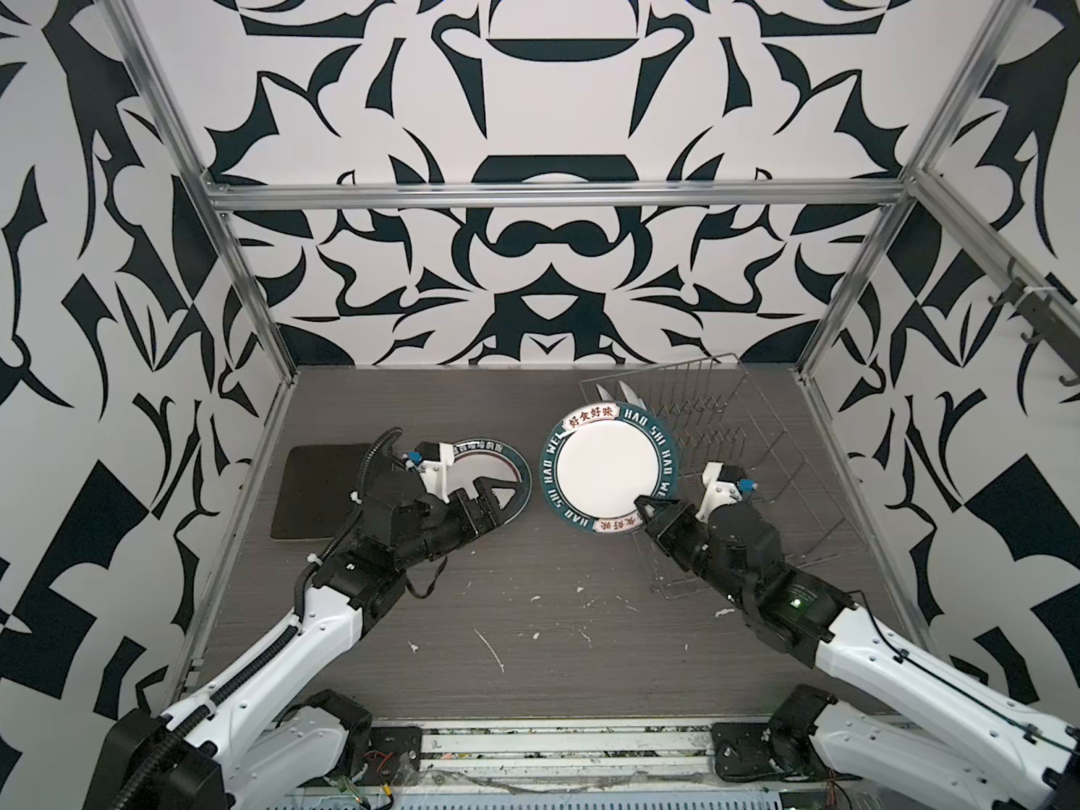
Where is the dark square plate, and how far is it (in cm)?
(300, 466), 104.9 cm
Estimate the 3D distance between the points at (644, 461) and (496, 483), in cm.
23.5
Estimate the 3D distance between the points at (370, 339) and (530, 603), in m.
0.690
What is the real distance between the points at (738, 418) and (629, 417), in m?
0.390
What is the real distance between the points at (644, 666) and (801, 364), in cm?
81.9
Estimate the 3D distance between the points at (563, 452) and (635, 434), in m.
0.112
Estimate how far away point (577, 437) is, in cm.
83.3
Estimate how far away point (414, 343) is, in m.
1.237
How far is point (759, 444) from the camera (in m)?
1.035
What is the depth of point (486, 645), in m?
0.855
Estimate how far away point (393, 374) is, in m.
1.267
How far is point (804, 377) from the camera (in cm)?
129.4
